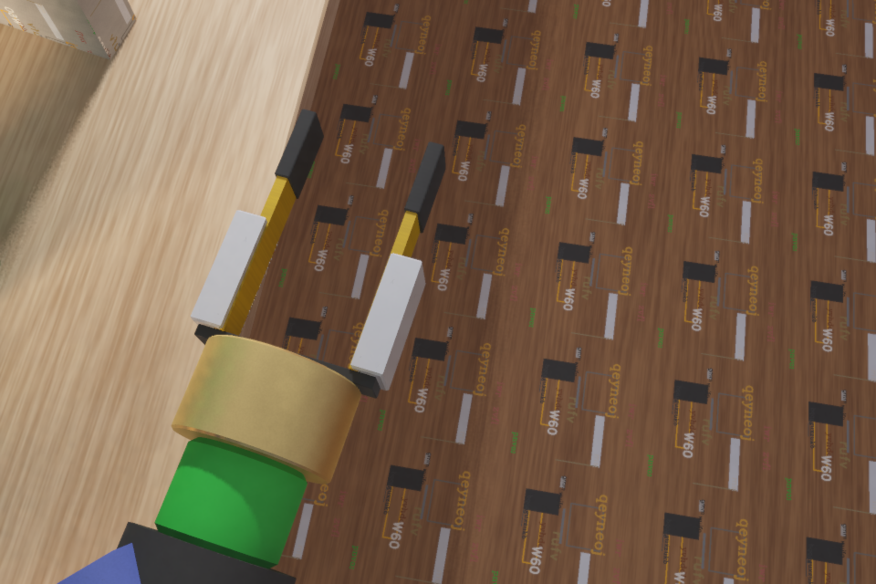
(1) ok so point column 203, row 236 and point column 292, row 148, which one is further away from the camera in this shot
Solution: point column 203, row 236
(2) Point column 858, row 70 or point column 279, row 370, farther from camera?
Solution: point column 858, row 70
(3) In three-dimensional space, how far apart are point column 292, row 148 and point column 203, row 236, in millimetres? Just the number.
Solution: 121
(4) Going by depth from the camera, is point column 656, row 428 the nearer one relative to point column 290, row 426?
Solution: no
(5) What depth would a depth sensor at the camera report for point column 437, row 201, in millimetres? Just the number.
Solution: 1592
(6) What's the 3D distance point column 858, row 70 to point column 656, row 428, in millimetres? Just the number.
Solution: 828
